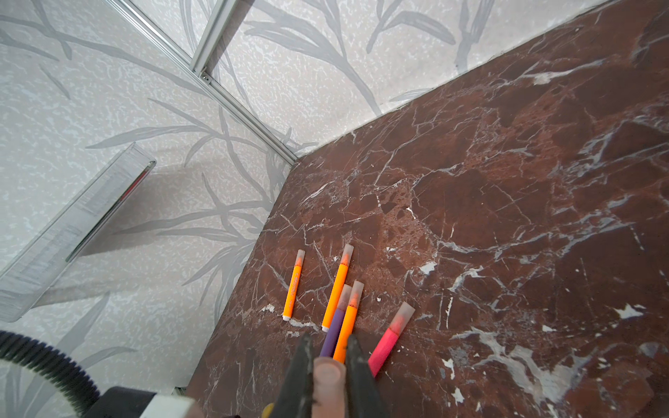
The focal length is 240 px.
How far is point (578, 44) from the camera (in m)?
0.31
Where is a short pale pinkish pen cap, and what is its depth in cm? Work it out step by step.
Location: (405, 312)
Opposite edges: (393, 332), (409, 305)
Apparent span = √((409 - 393)² + (332 - 305)²) = 31 px
True span ≈ 3.5 cm
Distance = focal length × true span / apparent span = 240 × 3.5 / 31 = 27.1 cm
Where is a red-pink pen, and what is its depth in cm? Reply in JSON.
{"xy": [384, 347], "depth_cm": 27.5}
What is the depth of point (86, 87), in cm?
55.6
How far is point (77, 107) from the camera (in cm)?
54.4
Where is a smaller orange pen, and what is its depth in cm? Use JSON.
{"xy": [289, 305], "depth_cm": 43.6}
